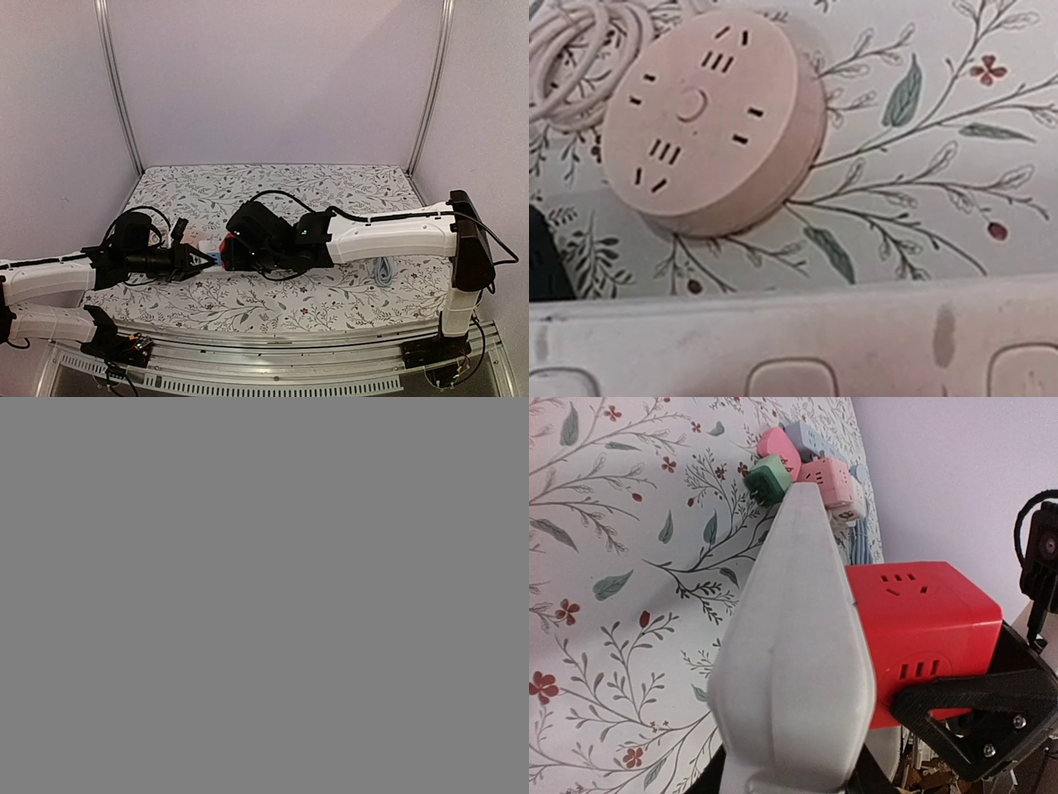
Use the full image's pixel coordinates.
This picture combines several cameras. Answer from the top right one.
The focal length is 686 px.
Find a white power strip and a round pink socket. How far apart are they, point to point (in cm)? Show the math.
White power strip: pixel (948, 358), depth ≈ 11.4 cm
Round pink socket: pixel (702, 115), depth ≈ 27.8 cm
Offset in the image plane ≈ 10.6 cm
Depth offset = 27.8 − 11.4 = 16.4 cm
Distance = √(offset in the image plane² + depth offset²) = √(10.6² + 16.4²) = 19.5 cm
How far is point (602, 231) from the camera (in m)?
0.327
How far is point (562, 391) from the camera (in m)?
0.116
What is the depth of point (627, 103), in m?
0.301
